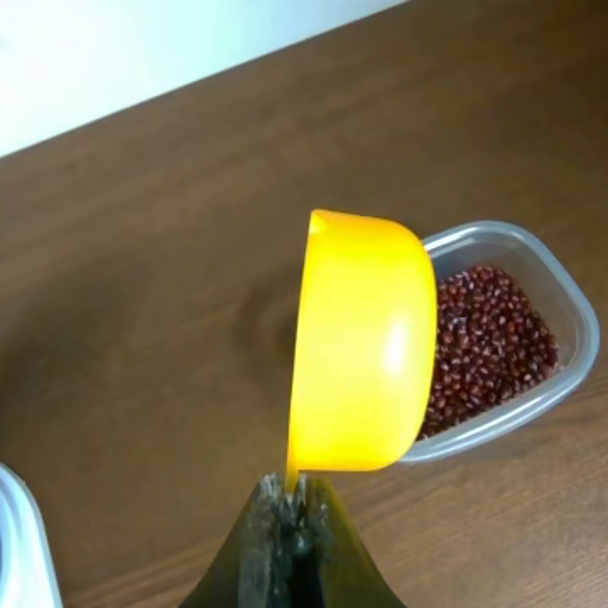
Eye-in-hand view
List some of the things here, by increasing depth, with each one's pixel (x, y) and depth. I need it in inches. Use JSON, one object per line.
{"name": "clear plastic container", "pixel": [551, 291], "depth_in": 13.0}
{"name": "red bean", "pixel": [492, 347], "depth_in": 13.5}

